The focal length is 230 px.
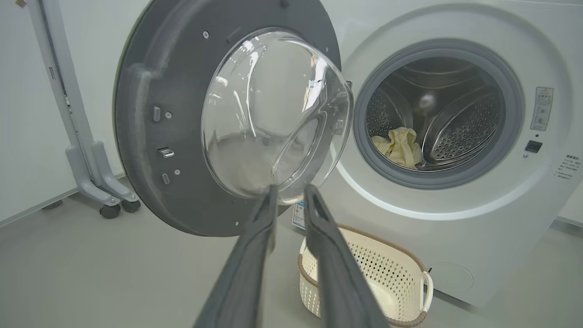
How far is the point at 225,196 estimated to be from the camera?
0.37m

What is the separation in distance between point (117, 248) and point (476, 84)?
1172mm

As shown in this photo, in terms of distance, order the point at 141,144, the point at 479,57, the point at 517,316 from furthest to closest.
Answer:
the point at 517,316 → the point at 479,57 → the point at 141,144

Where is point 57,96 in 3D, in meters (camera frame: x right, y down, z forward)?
(-0.742, -0.214, 0.667)

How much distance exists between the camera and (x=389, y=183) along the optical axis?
23.22 inches

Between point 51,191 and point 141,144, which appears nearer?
point 141,144

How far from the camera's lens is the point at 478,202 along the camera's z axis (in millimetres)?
499

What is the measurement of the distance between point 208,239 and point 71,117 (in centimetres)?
62.1

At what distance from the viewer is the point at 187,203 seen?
1.038ft

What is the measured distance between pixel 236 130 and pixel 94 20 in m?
0.78

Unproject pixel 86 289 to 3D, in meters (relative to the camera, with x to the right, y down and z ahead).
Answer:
(-0.531, 0.327, 0.560)

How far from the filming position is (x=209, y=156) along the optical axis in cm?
31.6

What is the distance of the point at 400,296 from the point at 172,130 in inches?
26.25

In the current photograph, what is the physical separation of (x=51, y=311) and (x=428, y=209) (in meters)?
0.95

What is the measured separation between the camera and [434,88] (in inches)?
27.32

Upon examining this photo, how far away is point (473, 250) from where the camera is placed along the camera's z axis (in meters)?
0.53

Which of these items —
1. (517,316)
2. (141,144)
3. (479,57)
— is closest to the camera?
(141,144)

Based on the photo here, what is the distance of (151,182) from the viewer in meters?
0.27

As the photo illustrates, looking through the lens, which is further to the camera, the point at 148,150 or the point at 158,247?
the point at 158,247

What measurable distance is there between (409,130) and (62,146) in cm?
113.2

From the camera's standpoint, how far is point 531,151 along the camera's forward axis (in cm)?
41.9

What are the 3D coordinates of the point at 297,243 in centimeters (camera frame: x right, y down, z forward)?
(1.9, 26.9, 76.6)
